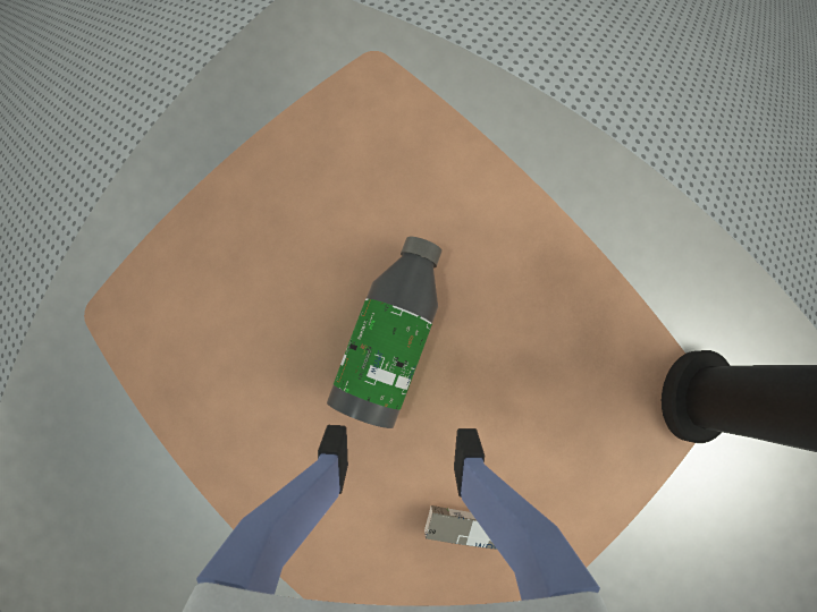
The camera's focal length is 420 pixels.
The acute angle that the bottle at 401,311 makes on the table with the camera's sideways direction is 70 deg.
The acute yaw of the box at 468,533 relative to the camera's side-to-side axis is 13 deg.
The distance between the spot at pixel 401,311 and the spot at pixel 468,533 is 188 millimetres.
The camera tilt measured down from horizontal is 82 deg.
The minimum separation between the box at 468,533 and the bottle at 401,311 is 79 millimetres.
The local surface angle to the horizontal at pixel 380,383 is 15 deg.
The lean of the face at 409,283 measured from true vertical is 64 deg.
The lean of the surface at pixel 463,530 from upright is 90 deg.
